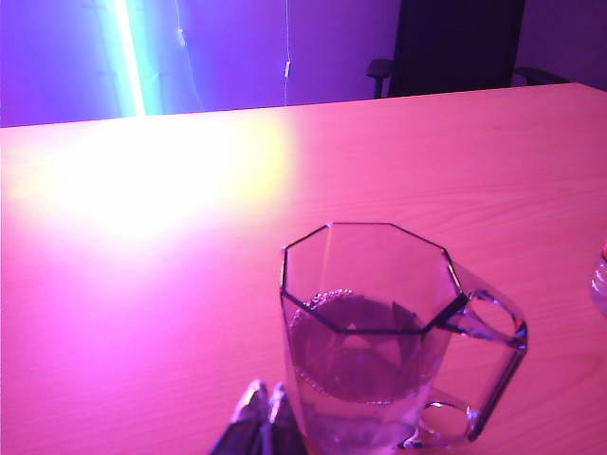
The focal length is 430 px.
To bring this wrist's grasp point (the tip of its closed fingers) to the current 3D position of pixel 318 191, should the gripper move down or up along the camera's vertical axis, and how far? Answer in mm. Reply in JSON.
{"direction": "up", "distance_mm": 79}

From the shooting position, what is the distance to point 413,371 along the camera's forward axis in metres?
0.172

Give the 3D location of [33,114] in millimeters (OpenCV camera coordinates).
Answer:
(-1014, -419, 1578)

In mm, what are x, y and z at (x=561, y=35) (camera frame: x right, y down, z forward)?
(928, -720, 1606)

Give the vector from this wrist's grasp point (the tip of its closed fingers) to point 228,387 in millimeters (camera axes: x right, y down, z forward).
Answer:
(-41, 57, 163)

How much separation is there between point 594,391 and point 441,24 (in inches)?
62.84

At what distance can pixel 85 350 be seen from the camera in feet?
0.915

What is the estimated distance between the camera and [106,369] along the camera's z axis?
0.876 feet

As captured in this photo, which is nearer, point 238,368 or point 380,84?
point 238,368

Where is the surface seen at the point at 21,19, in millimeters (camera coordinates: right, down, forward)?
(-963, -695, 1421)

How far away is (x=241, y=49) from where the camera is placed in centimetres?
170.5

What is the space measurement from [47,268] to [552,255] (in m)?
0.421

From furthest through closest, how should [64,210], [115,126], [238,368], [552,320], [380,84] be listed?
[380,84] > [115,126] > [64,210] > [552,320] > [238,368]

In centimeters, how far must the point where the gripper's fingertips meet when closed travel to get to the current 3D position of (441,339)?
9.8

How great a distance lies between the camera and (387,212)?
431mm

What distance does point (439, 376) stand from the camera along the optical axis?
26.5cm

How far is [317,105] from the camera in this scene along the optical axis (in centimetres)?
72.8

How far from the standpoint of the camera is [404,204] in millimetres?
447

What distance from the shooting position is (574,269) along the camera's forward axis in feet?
1.178

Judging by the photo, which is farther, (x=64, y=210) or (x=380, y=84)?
(x=380, y=84)

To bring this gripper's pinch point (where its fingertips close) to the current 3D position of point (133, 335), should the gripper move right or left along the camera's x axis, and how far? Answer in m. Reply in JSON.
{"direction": "left", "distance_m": 0.111}

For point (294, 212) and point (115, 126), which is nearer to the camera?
point (294, 212)

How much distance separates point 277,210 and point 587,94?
2.351 feet

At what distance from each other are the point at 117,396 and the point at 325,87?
5.841 feet

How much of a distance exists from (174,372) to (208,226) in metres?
0.166

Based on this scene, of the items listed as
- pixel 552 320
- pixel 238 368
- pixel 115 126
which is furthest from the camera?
pixel 115 126

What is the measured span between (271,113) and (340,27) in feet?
4.181
